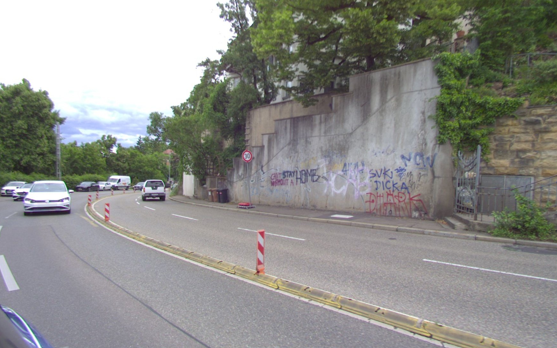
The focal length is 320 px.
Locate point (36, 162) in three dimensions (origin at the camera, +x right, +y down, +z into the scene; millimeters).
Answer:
(-31049, -1474, 41541)

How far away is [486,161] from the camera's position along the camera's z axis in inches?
404

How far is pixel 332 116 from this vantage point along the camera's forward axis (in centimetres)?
1368

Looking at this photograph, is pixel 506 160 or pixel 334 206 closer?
pixel 506 160

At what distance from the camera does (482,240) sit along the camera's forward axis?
8.02 metres

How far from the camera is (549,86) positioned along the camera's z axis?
10035 millimetres

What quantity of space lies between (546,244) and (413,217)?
12.9 feet

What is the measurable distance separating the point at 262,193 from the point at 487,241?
1143 cm

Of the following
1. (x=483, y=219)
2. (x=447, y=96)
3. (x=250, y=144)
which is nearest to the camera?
(x=483, y=219)

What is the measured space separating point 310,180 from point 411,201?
4.98 m

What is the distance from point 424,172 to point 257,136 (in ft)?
41.2

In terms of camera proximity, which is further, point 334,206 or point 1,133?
point 1,133

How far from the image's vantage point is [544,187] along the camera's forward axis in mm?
9223

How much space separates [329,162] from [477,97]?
5868 mm

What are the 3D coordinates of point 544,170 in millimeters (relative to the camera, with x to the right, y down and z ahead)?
(7848, -106, 9264)

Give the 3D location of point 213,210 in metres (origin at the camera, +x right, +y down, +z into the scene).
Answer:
(-3.75, 2.02, 18.50)

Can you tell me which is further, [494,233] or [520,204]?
[520,204]

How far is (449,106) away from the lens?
32.7 ft

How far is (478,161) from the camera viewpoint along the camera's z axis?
8756 mm

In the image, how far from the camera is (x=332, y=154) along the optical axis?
13.7m

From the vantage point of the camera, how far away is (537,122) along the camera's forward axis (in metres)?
9.43

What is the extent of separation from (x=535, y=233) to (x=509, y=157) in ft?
10.3

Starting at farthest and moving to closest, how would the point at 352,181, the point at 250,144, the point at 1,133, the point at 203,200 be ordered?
1. the point at 1,133
2. the point at 203,200
3. the point at 250,144
4. the point at 352,181
